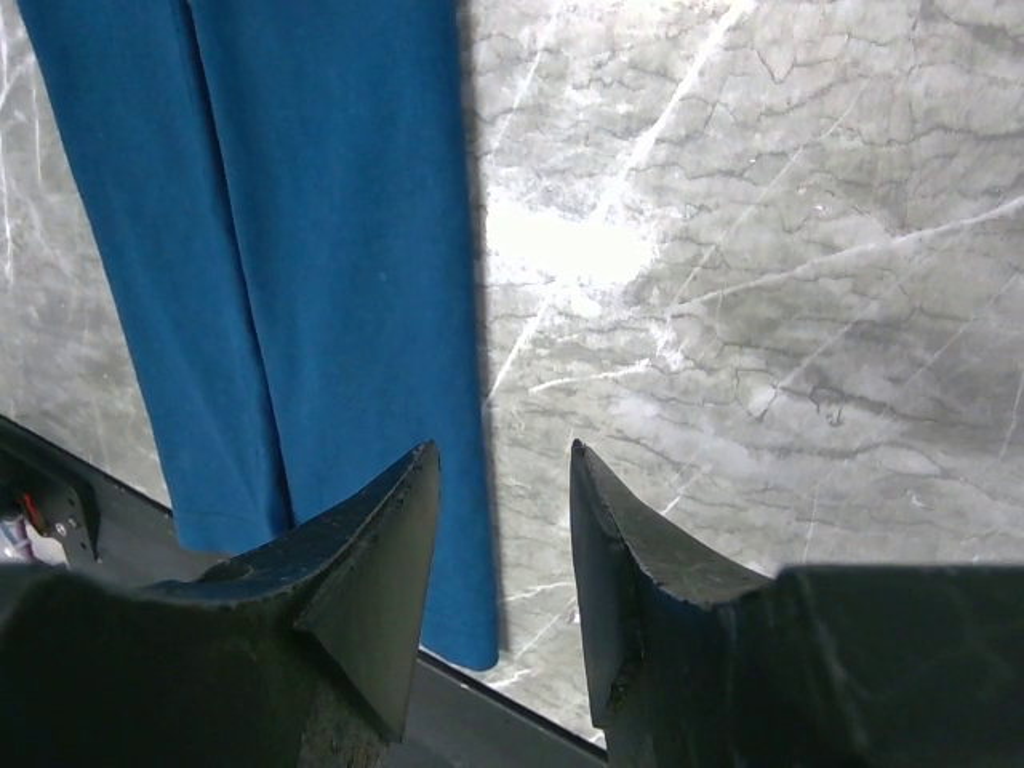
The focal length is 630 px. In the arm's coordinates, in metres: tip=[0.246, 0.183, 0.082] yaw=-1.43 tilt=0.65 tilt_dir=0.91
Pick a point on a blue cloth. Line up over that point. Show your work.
Blue cloth: pixel (264, 148)
Spot straight below the gripper: (611, 357)
Offset right in the image: about -0.137 m
Offset up in the image: about 0.062 m
Image right, in the arm's axes = (cos(yaw), sin(yaw)) = (cos(-1.43), sin(-1.43)) = (0.140, -0.990)
Image up, in the arm's axes = (-sin(yaw), cos(yaw)) = (0.990, 0.140)
Move = offset right * image right + offset up * image up = -0.137 * (0.140, -0.990) + 0.062 * (0.990, 0.140) = (0.042, 0.144) m
Target = tip + move = (0.246, 0.183) + (0.042, 0.144) = (0.288, 0.327) m
Distance to move = sqrt(0.042^2 + 0.144^2) = 0.150 m
Already lined up (within 0.02 m)? 0.150 >= 0.02, so no
